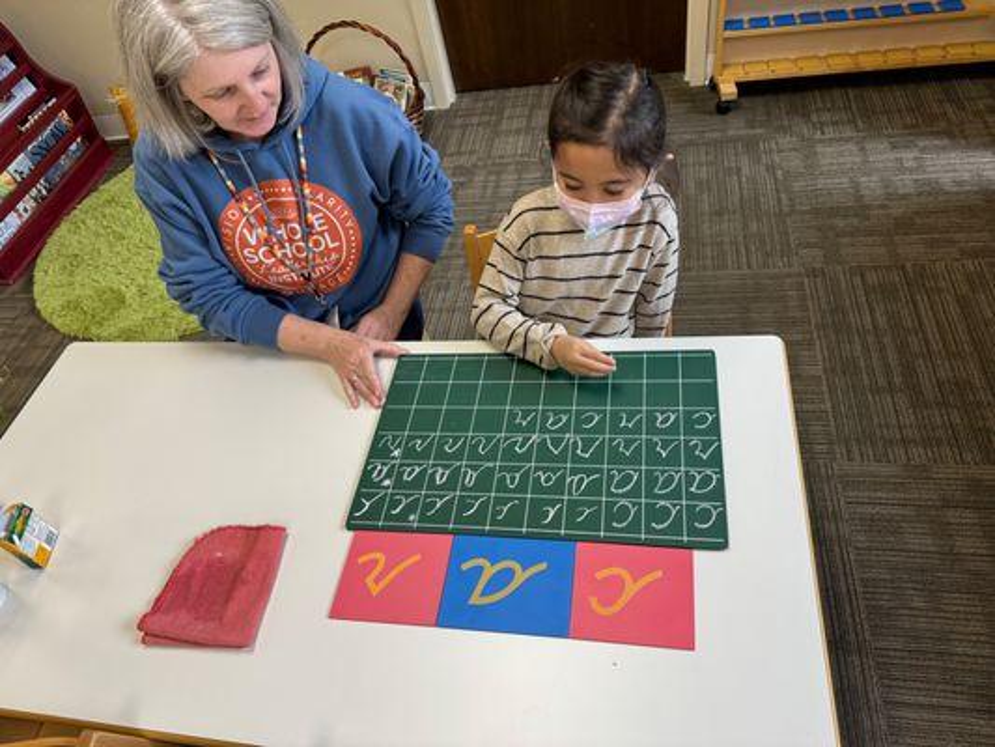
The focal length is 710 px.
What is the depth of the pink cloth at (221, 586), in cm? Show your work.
Opposite edges: (141, 640), (285, 529)
Physical span: about 24.4 cm
Span in the image = sqrt((285 - 141)^2 + (640 - 529)^2) = 182 px
Depth = focal length * physical span / span in the image = 710 * 24.4 / 182 = 95.2 cm
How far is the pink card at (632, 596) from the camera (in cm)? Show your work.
Opposite edges: (572, 596), (694, 596)
Physical span: about 14.7 cm
Span in the image = 694 - 572 = 122 px
Depth = focal length * physical span / span in the image = 710 * 14.7 / 122 = 85.5 cm
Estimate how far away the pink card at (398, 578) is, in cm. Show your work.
Opposite edges: (339, 578), (445, 578)
Physical span: about 13.9 cm
Span in the image = 445 - 339 = 106 px
Depth = focal length * physical span / span in the image = 710 * 13.9 / 106 = 93.1 cm
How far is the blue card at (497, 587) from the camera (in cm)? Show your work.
Opposite edges: (443, 586), (573, 586)
Physical span: about 16.3 cm
Span in the image = 573 - 443 = 130 px
Depth = focal length * physical span / span in the image = 710 * 16.3 / 130 = 89.0 cm
